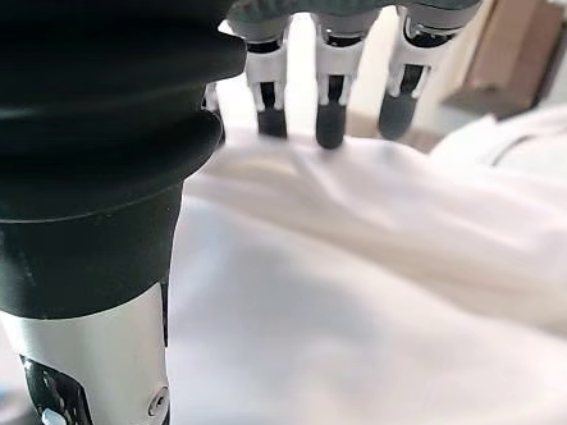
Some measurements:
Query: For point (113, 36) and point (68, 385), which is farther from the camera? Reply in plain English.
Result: Between point (113, 36) and point (68, 385), the object deeper in the scene is point (68, 385).
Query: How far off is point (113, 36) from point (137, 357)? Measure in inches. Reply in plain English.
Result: Point (137, 357) and point (113, 36) are 3.4 inches apart.
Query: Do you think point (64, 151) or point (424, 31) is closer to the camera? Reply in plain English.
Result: Weighing point (64, 151) against point (424, 31) for camera distance, the nearer is point (64, 151).
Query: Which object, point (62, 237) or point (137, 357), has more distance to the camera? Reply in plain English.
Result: Between point (62, 237) and point (137, 357), the greater distance from the camera belongs to point (137, 357).
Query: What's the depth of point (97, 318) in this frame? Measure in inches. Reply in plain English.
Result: Point (97, 318) appears at a camera distance of 3.8 inches.
